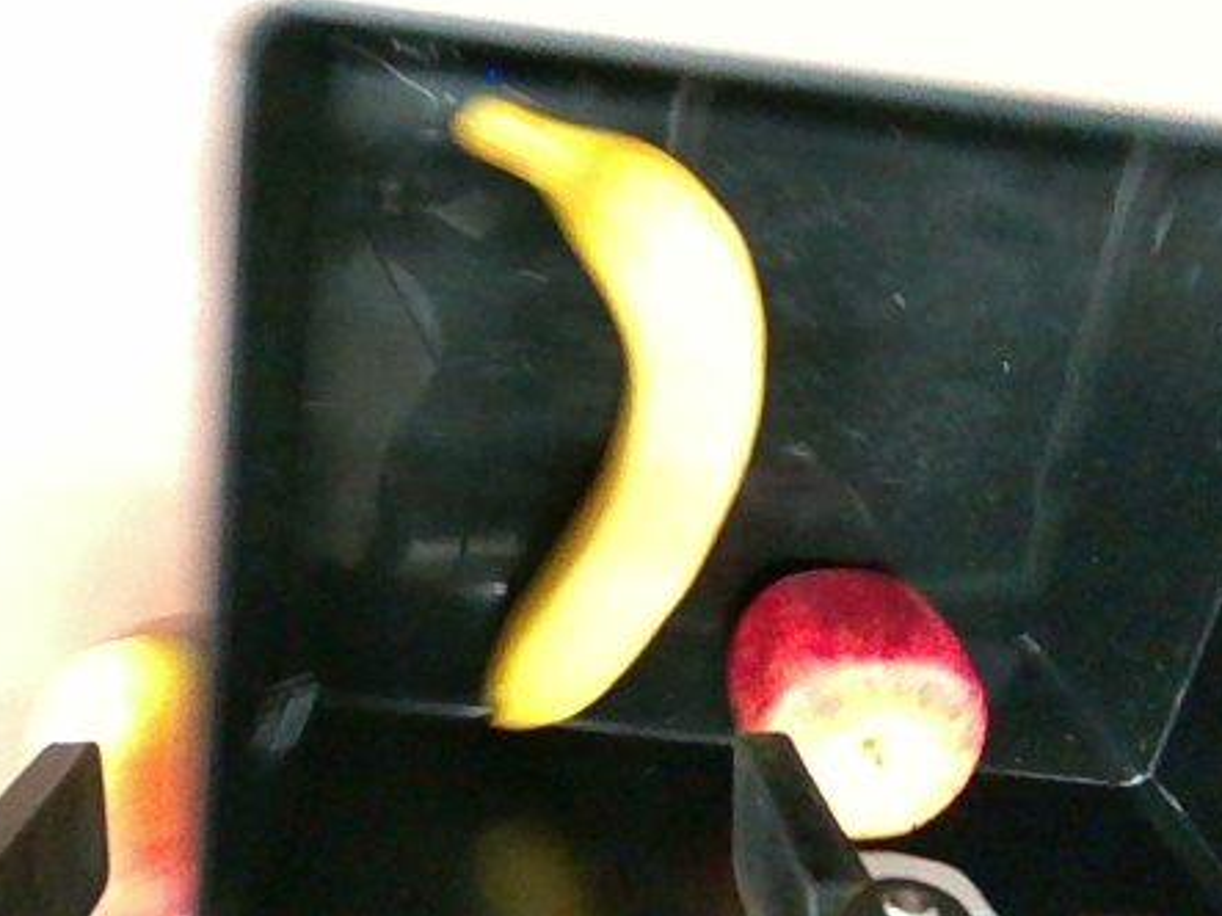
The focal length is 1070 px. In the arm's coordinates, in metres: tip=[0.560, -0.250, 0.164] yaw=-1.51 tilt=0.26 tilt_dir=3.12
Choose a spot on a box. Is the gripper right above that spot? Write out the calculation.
Box: at (1071, 332)
Spot straight below the gripper: (470, 371)
Error right in the image ≈ 0.180 m
Error up in the image ≈ 0.010 m
Image right, in the arm's axes = (cos(yaw), sin(yaw)) = (cos(-1.51), sin(-1.51)) = (0.061, -0.998)
Image up, in the arm's axes = (-sin(yaw), cos(yaw)) = (0.998, 0.061)
Move = error right × image right + error up × image up = 0.180 × (0.061, -0.998) + 0.010 × (0.998, 0.061) = (0.021, -0.179) m
Goal = tip + move = (0.560, -0.250) + (0.021, -0.179) = (0.581, -0.429) m
Length of the move = √(0.021² + (-0.179)²) = 0.180 m
Lined up (within 0.02 m)? 0.180 ≥ 0.02, so no
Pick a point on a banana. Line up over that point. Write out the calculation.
Banana: at (660, 249)
Spot straight below the gripper: (470, 371)
Error right in the image ≈ 0.050 m
Error up in the image ≈ 0.047 m
Image right, in the arm's axes = (cos(yaw), sin(yaw)) = (cos(-1.51), sin(-1.51)) = (0.061, -0.998)
Image up, in the arm's axes = (-sin(yaw), cos(yaw)) = (0.998, 0.061)
Move = error right × image right + error up × image up = 0.050 × (0.061, -0.998) + 0.047 × (0.998, 0.061) = (0.050, -0.047) m
Goal = tip + move = (0.560, -0.250) + (0.050, -0.047) = (0.610, -0.297) m
Length of the move = √(0.050² + (-0.047)²) = 0.069 m
Already lined up (within 0.02 m)? 0.069 ≥ 0.02, so no
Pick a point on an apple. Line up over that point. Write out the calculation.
Apple: at (850, 663)
Spot straight below the gripper: (470, 371)
Error right in the image ≈ 0.105 m
Error up in the image ≈ -0.067 m
Image right, in the arm's axes = (cos(yaw), sin(yaw)) = (cos(-1.51), sin(-1.51)) = (0.061, -0.998)
Image up, in the arm's axes = (-sin(yaw), cos(yaw)) = (0.998, 0.061)
Move = error right × image right + error up × image up = 0.105 × (0.061, -0.998) + (-0.067) × (0.998, 0.061) = (-0.060, -0.109) m
Goal = tip + move = (0.560, -0.250) + (-0.060, -0.109) = (0.500, -0.359) m
Length of the move = √((-0.060)² + (-0.109)²) = 0.124 m
Already lined up (within 0.02 m)? 0.124 ≥ 0.02, so no
